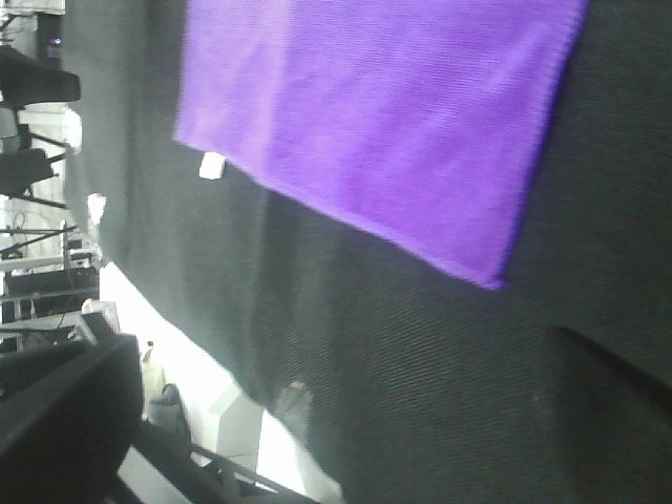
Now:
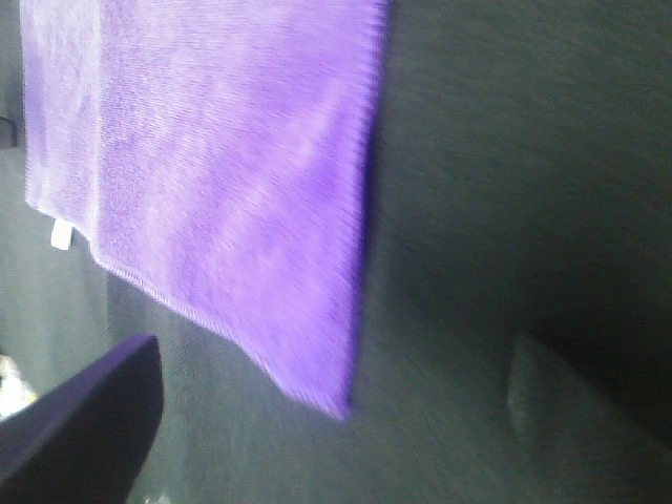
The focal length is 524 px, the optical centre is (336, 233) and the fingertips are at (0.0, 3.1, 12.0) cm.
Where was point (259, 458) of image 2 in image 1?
[404, 333]
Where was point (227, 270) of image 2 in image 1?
[396, 182]
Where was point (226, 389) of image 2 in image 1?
[376, 282]
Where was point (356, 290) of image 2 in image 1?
[527, 187]
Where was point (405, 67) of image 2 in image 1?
[608, 12]
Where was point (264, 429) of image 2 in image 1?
[412, 311]
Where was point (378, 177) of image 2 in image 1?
[570, 97]
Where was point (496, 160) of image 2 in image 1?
out of view
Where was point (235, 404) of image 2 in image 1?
[385, 294]
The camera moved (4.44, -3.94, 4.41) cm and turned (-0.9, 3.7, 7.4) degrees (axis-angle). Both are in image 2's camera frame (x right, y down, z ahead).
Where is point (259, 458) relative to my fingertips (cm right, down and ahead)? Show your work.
Same point in image 1: (404, 333)
Lens distortion: small
Without the rotation = (404, 333) rotated by (0.9, -3.7, -7.4) degrees = (381, 317)
Parallax in y = 317 - 458 = -141 px
Pixels from centre = 317 - 233 = 84 px
Depth = (focal length · move down - pixels from centre · move ahead) / parallax = (524 · (-3.94) - 84 · 4.41) / (-141) = (-2064.56 - 370.44) / (-141) = -2435 / (-141) = 17.3 cm
Right of the camera = (x - centre x) · depth / focal length = (259 - 336) · 17.3 / 524 = -2.5 cm
Down from the camera = (y - centre y) · depth / focal length = (458 - 233) · 17.3 / 524 = 7.4 cm
Offset = (right, down, depth) - fingertips = (-2.5, 7.4, 17.3) - (0.0, 3.1, 12.0) = (-2.5, 4.3, 5.3) cm
Would closing now pinch that exact spot? no
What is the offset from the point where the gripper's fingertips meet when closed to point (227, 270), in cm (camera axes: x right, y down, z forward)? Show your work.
Same point in image 1: (396, 182)
Lens distortion: small
Without the rotation = (396, 182) rotated by (0.9, -3.7, -7.4) degrees = (355, 169)
Parallax in x = 355 - 227 = 128 px
Pixels from centre = 355 - 336 = 19 px
Depth = (focal length · move right - pixels from centre · move ahead) / parallax = (524 · 4.44 - 19 · 4.41) / 128 = (2326.56 - 83.79) / 128 = 2242.77 / 128 = 17.5 cm
Right of the camera = (x - centre x) · depth / focal length = (227 - 336) · 17.5 / 524 = -3.6 cm
Down from the camera = (y - centre y) · depth / focal length = (270 - 233) · 17.5 / 524 = 1.2 cm
Offset = (right, down, depth) - fingertips = (-3.6, 1.2, 17.5) - (0.0, 3.1, 12.0) = (-3.6, -1.9, 5.5) cm
Would closing now pinch that exact spot? no
